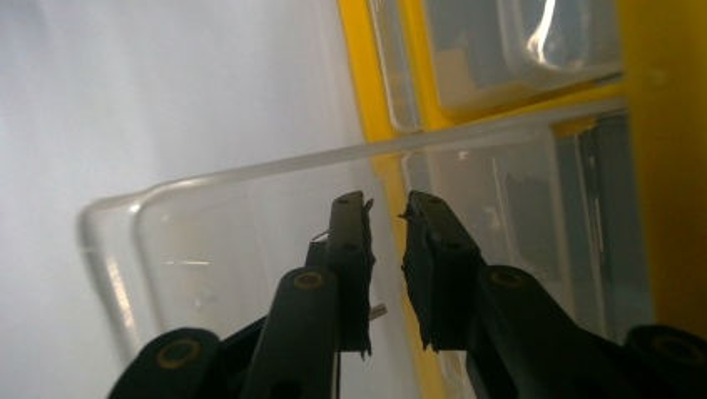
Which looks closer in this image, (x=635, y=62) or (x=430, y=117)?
(x=635, y=62)

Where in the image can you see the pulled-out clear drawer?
(251, 241)

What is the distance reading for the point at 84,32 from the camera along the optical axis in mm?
227

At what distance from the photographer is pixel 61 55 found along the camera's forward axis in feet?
0.745

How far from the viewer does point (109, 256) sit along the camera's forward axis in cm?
24.3

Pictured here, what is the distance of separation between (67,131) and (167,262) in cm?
10.6

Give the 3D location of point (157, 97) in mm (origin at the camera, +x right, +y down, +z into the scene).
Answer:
(-128, -67, 236)

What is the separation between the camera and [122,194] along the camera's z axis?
240 millimetres

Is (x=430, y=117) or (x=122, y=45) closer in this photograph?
(x=430, y=117)

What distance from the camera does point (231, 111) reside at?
0.243 m

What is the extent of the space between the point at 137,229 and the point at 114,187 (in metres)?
0.031

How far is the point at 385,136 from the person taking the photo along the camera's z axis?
23.2 cm

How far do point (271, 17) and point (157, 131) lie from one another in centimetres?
10.6

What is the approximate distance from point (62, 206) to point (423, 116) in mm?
241

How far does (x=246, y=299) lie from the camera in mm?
257

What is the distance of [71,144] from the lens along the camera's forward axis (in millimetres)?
233

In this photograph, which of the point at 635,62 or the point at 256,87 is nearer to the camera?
the point at 635,62

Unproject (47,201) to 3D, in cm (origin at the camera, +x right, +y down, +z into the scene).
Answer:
(-19.9, 0.1, 23.5)
